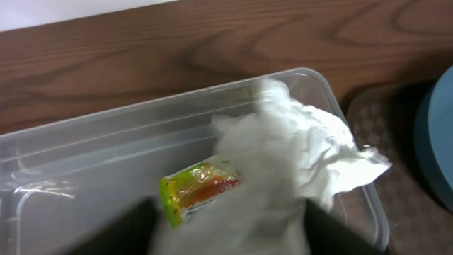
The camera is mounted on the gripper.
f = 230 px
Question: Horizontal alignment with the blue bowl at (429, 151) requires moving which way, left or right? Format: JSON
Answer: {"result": "right"}

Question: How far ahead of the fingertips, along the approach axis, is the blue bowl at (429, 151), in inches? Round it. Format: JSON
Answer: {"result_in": 4}

